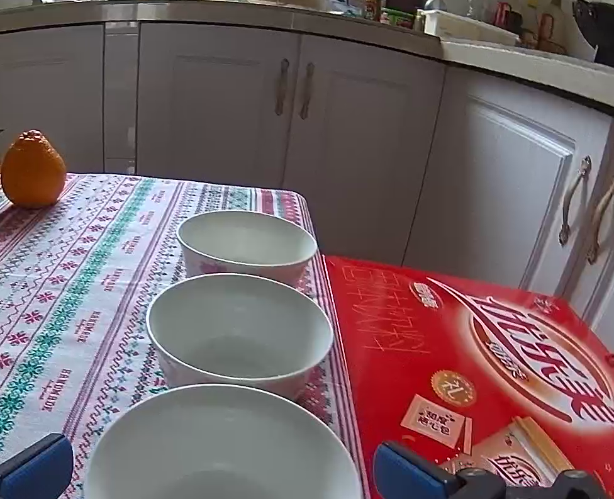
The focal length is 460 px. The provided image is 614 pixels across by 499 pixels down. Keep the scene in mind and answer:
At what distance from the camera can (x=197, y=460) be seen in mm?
203

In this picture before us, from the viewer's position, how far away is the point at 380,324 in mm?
412

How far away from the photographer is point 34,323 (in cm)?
31.0

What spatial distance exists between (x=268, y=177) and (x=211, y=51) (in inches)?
14.24

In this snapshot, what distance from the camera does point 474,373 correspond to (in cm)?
37.3

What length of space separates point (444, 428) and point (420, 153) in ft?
3.369

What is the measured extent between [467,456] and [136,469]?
0.224 m

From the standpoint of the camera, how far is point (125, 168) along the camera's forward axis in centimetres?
115.1

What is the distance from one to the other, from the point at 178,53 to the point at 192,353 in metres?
0.959

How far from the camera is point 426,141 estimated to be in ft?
4.017

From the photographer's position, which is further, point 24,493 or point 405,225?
point 405,225

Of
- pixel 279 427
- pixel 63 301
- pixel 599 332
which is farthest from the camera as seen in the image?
pixel 599 332

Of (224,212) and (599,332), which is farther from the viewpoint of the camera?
(599,332)

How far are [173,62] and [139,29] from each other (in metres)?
0.123

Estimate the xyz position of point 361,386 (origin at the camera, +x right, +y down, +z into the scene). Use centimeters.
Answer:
(4.2, 9.9, 33.4)

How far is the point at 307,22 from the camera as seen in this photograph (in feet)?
3.373

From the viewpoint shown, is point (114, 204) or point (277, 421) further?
point (114, 204)

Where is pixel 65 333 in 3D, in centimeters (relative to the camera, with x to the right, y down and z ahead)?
(-17.6, 5.8, 30.6)

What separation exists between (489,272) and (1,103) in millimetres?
1234

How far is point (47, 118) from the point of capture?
1054mm

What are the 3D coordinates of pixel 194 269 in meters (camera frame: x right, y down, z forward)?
(-0.085, 0.015, 0.347)

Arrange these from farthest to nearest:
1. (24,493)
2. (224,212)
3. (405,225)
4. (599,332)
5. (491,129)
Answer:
1. (405,225)
2. (491,129)
3. (599,332)
4. (224,212)
5. (24,493)

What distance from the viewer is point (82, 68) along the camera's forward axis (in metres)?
1.016
